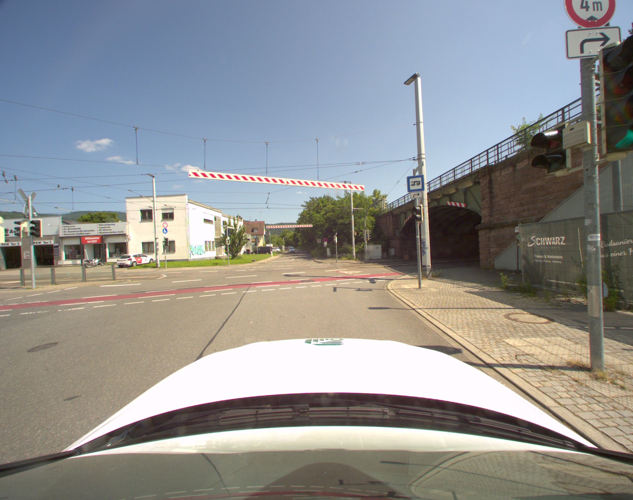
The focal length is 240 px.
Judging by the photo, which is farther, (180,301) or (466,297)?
(180,301)

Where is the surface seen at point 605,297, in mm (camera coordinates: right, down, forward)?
(5755, 969, 4789)

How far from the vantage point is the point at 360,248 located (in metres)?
30.9

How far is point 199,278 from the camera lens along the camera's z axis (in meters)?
14.1

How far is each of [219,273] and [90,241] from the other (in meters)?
26.4

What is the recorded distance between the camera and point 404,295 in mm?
7749

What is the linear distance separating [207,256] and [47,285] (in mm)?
22684

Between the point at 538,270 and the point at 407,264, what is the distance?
12.2 metres

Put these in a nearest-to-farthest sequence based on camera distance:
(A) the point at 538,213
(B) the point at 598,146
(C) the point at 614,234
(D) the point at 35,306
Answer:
(B) the point at 598,146, (C) the point at 614,234, (D) the point at 35,306, (A) the point at 538,213

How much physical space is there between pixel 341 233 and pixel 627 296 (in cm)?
2947

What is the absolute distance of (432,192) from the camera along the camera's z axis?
19270mm

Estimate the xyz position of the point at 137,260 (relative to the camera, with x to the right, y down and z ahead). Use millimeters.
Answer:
(-21239, 1403, 27466)

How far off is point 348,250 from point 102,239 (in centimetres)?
3222

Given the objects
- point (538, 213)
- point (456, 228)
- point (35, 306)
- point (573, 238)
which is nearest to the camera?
point (573, 238)

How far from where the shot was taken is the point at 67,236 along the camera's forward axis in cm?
3125

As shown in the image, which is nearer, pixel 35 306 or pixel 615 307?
pixel 615 307

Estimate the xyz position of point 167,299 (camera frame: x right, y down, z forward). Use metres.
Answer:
(-5.20, 1.70, 8.05)

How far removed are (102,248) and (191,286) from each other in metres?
32.5

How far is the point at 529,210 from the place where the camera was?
11083 mm

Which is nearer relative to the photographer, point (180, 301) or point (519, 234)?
point (180, 301)

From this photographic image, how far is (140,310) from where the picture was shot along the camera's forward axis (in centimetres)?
651

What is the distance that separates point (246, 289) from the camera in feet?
31.5

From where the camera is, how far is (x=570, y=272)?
5644 mm
